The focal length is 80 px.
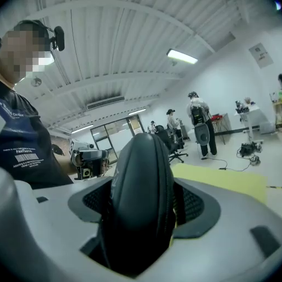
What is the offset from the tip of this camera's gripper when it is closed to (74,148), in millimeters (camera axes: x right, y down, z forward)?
(-235, -21, 149)

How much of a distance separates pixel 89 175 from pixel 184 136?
15.387 feet

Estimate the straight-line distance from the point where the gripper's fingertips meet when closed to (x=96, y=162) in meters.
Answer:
0.214

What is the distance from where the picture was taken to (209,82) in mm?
2112

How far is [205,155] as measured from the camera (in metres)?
1.779

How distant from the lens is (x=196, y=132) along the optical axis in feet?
5.411

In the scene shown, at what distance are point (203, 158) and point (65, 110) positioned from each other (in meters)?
4.609

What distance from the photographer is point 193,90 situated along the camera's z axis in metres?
2.821

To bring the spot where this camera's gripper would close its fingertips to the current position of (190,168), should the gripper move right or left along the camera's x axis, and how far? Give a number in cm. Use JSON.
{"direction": "right", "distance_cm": 35.6}

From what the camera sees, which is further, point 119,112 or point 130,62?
point 119,112

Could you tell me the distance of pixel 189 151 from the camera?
258.2cm

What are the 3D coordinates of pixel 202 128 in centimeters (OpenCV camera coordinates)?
(131.7, -25.9, 154.1)

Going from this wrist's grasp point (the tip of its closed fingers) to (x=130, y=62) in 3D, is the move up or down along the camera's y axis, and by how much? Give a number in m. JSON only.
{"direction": "up", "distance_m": 2.105}

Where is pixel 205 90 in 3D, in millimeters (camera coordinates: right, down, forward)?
(2443, -1918, 2385)

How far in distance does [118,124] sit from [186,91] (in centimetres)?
416.4

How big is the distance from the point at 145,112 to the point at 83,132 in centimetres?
409.3

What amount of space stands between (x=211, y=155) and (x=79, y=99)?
421.2cm

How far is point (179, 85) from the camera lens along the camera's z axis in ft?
10.606

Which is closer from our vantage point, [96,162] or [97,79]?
[96,162]

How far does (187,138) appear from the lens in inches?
161.76

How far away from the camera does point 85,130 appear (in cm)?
461.0

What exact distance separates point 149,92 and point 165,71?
4.904ft

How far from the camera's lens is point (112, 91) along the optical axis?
8.952 ft

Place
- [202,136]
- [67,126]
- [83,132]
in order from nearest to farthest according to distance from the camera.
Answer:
[202,136]
[67,126]
[83,132]

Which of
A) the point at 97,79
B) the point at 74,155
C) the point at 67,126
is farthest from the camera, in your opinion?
the point at 67,126

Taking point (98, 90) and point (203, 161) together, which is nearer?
point (203, 161)

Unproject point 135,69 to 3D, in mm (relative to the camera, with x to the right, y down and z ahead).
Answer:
(-170, -2121, 1986)
